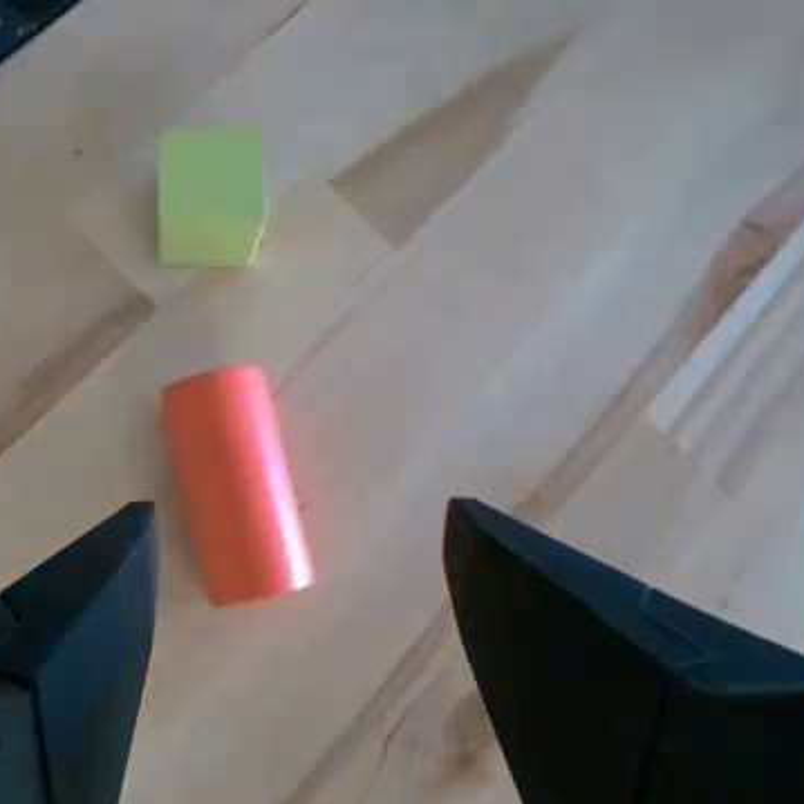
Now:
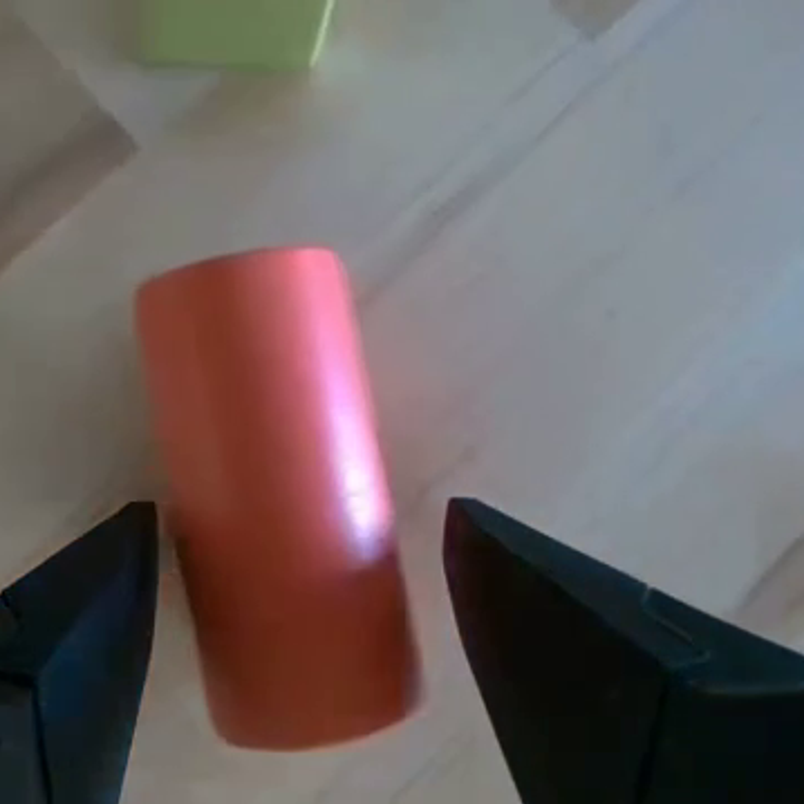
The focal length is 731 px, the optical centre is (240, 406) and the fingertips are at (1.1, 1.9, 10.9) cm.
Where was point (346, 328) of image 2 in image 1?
[269, 408]
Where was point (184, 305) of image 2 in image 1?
[186, 399]
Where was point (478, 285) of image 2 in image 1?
[340, 380]
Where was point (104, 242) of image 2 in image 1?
[139, 363]
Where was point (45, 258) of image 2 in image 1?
[107, 373]
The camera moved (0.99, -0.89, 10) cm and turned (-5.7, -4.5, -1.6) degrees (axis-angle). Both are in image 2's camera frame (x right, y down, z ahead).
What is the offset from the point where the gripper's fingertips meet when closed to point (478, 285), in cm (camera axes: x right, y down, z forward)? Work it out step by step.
Match in image 1: (340, 380)
Lens distortion: small
With the camera's turn undone = (340, 380) rotated by (5.7, 4.5, 1.6) degrees = (402, 309)
Disparity in x = 402 - 478 = -76 px
Pixels from centre = 402 - 240 = 162 px
Depth = (focal length · move right - pixels from centre · move ahead) / disparity = (731 · 0.99 - 162 · 10) / (-76) = (723.69 - 1620) / (-76) = -896.31 / (-76) = 11.8 cm
Right of the camera = (x - centre x) · depth / focal length = (478 - 240) · 11.8 / 731 = 3.8 cm
Down from the camera = (y - centre y) · depth / focal length = (285 - 406) · 11.8 / 731 = -2.0 cm
Offset = (right, down, depth) - fingertips = (3.8, -2.0, 11.8) - (1.1, 1.9, 10.9) = (2.7, -3.9, 0.9) cm
Would closing now pinch that exact spot? no
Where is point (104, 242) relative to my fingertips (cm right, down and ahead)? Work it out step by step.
Match in image 1: (139, 363)
Lens distortion: small
With the camera's turn undone = (139, 363) rotated by (5.7, 4.5, 1.6) degrees = (199, 288)
Disparity in x = 199 - 104 = 95 px
Pixels from centre = 199 - 240 = -41 px
Depth = (focal length · move right - pixels from centre · move ahead) / disparity = (731 · 0.99 - (-41) · 10) / 95 = (723.69 - (-410)) / 95 = 1133.69 / 95 = 11.9 cm
Right of the camera = (x - centre x) · depth / focal length = (104 - 240) · 11.9 / 731 = -2.2 cm
Down from the camera = (y - centre y) · depth / focal length = (242 - 406) · 11.9 / 731 = -2.7 cm
Offset = (right, down, depth) - fingertips = (-2.2, -2.7, 11.9) - (1.1, 1.9, 10.9) = (-3.3, -4.6, 1.0) cm
Would closing now pinch that exact spot? no
